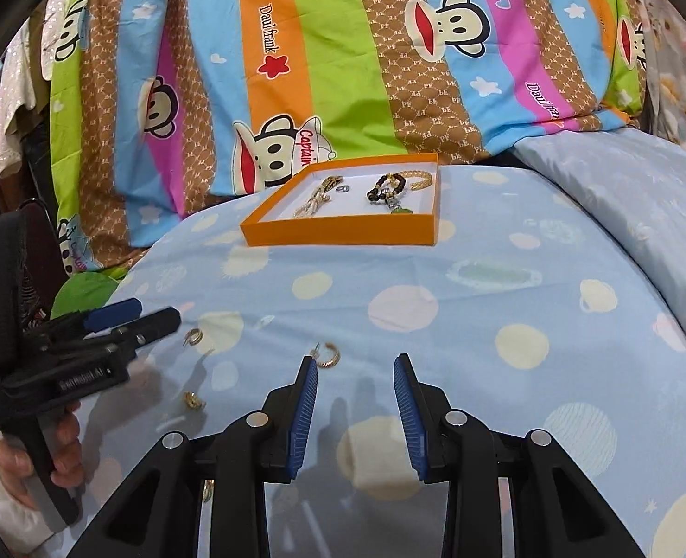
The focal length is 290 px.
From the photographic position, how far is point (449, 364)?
15.3 cm

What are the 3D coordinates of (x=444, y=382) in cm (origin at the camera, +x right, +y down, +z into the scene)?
(5.6, 5.7, 14.5)

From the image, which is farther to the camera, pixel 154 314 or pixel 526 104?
pixel 526 104

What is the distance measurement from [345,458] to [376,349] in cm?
7.1

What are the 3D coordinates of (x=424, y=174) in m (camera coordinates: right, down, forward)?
(0.113, -0.147, 0.373)

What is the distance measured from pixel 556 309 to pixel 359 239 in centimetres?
18.0

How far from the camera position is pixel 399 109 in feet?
1.523

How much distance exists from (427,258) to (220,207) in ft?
1.306

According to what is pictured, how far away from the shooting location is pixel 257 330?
0.212 meters

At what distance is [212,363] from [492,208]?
1.011 feet

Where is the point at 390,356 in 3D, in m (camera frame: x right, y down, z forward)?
(0.029, 0.047, 0.168)

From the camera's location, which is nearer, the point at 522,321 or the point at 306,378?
the point at 306,378

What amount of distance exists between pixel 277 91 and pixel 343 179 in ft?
0.897

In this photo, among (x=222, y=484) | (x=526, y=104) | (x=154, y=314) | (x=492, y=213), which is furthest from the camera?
(x=526, y=104)

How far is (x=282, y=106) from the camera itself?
0.497 m

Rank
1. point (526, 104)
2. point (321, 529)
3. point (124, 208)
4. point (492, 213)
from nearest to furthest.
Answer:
point (321, 529) → point (492, 213) → point (526, 104) → point (124, 208)

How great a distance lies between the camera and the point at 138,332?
0.448 feet

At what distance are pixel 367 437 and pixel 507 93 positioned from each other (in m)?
0.628

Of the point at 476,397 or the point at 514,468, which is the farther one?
the point at 476,397

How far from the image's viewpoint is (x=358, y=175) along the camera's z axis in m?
0.430

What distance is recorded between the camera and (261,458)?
0.063 m

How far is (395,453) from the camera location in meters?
0.120

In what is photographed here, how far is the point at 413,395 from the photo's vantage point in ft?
0.281
